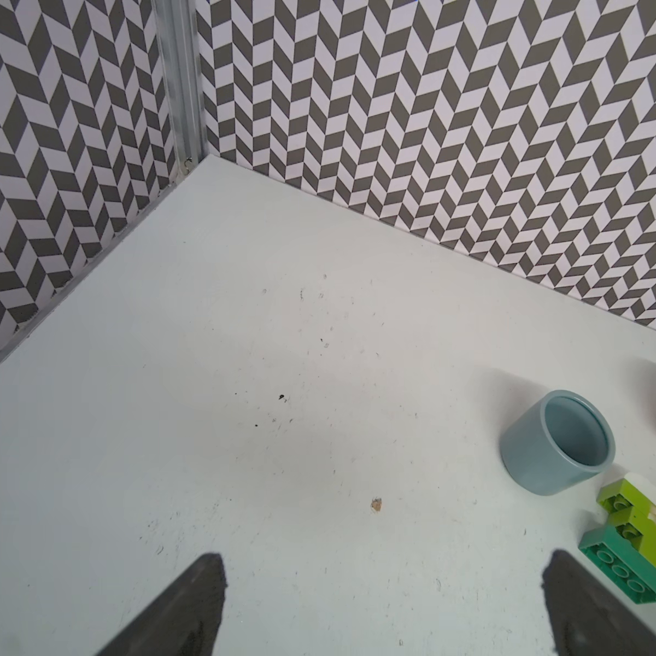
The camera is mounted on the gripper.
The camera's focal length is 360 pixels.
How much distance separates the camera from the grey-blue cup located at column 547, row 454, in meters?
0.32 m
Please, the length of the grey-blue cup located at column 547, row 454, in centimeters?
10 cm
